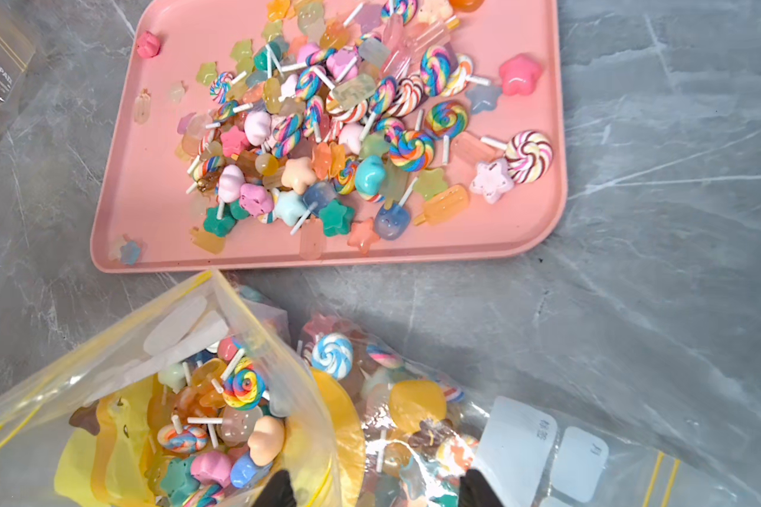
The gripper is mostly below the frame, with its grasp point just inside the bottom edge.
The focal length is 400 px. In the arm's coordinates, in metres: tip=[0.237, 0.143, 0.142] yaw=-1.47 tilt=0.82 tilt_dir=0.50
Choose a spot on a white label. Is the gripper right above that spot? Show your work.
White label: at (583, 454)
Going straight down, the gripper lands at: (464, 438)
Offset right in the picture ≈ 0.052 m
Offset up in the picture ≈ -0.004 m
Picture right, in the arm's axes = (cos(yaw), sin(yaw)) = (cos(-1.47), sin(-1.47)) = (0.101, -0.995)
Picture up, in the arm's axes = (-sin(yaw), cos(yaw)) = (0.995, 0.101)
Move = offset right · picture right + offset up · picture up = 0.052 · (0.101, -0.995) + (-0.004) · (0.995, 0.101) = (0.001, -0.052) m
New position = tip + move = (0.237, 0.143) + (0.001, -0.052) = (0.238, 0.091) m
Distance to move = √(0.001² + (-0.052)²) = 0.052 m
Lined up (within 0.02 m)? 0.052 ≥ 0.02, so no
